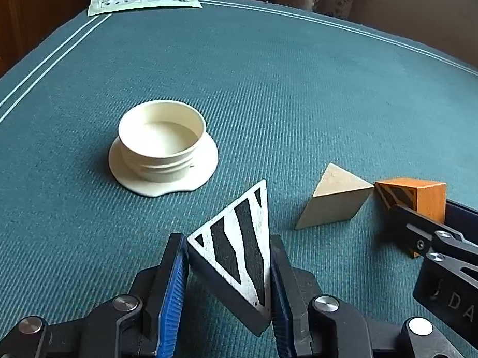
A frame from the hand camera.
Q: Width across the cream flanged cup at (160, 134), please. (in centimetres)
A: 4.5
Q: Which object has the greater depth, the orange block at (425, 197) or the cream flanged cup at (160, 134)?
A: cream flanged cup
